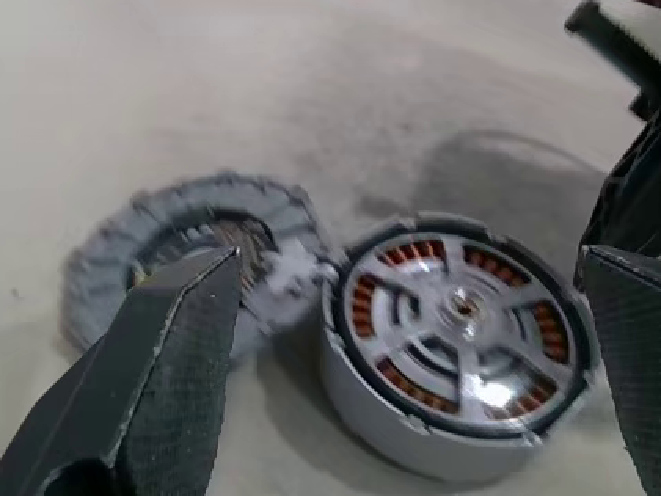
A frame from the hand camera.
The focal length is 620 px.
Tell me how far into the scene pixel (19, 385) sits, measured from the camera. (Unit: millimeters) It's 176 millimeters away.
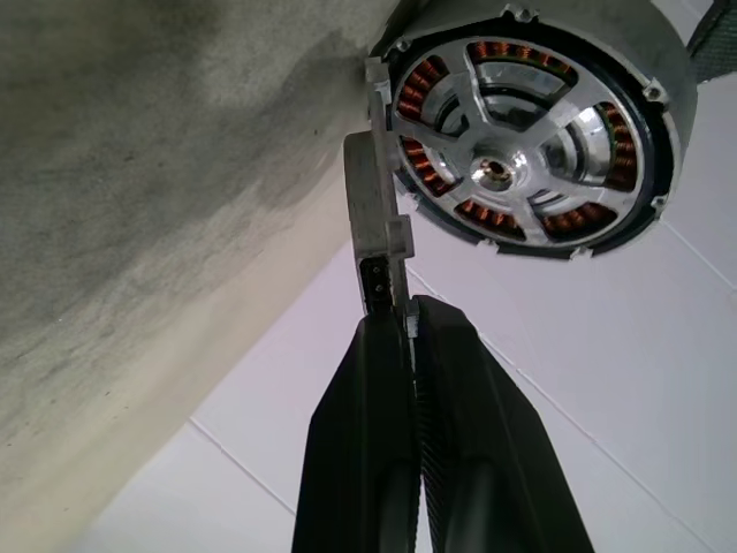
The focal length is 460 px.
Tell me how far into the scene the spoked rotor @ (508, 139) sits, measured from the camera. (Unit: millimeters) It's 145 millimeters away.
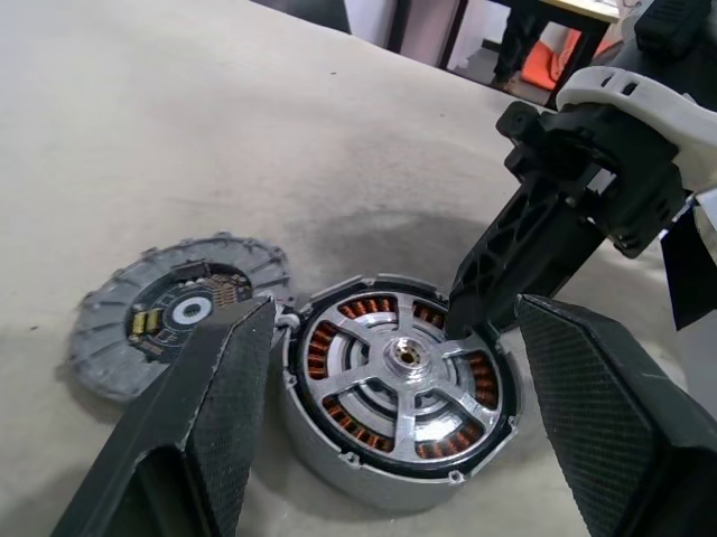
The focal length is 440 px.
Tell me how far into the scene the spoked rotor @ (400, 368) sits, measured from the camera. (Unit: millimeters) It's 141 millimeters away.
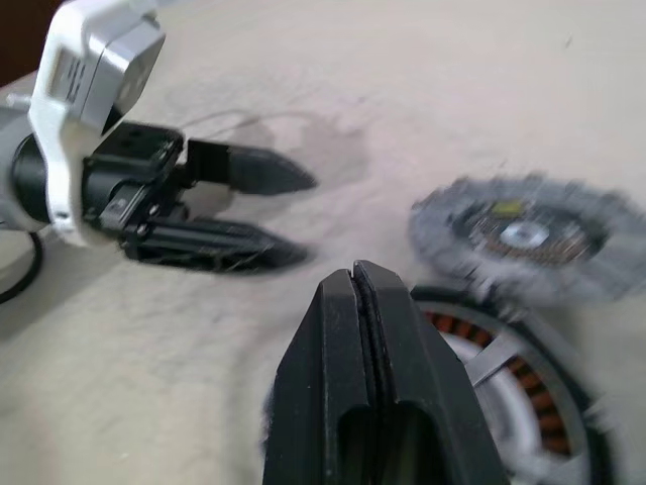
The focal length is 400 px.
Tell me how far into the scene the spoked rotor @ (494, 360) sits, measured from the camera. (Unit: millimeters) It's 132 millimeters away.
